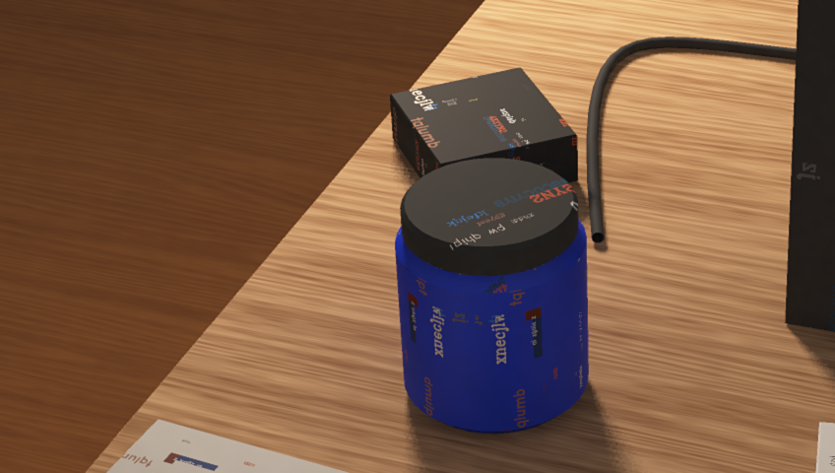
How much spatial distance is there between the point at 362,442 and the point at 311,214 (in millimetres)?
197

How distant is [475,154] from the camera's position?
1.167 meters

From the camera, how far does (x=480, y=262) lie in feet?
3.164

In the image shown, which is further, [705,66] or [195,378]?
[705,66]

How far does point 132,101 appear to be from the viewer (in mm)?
3007

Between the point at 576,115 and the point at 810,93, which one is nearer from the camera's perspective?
the point at 810,93

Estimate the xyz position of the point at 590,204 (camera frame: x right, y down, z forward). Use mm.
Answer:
(88, -16, 1164)

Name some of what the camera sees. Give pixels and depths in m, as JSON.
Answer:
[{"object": "jar", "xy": [492, 295], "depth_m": 0.968}]

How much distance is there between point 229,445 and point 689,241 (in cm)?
31.3

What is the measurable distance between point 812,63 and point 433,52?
2094mm

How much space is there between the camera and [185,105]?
2.990 metres

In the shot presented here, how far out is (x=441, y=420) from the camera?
3.327 feet

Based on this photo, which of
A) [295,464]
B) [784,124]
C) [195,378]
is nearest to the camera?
[295,464]

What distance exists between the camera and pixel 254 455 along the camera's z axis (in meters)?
0.916

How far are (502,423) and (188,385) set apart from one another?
0.502 feet

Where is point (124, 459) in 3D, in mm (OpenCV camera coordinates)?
(-117, 89, 918)

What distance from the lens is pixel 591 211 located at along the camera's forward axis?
115.8 centimetres

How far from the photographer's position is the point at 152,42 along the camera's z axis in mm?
3147
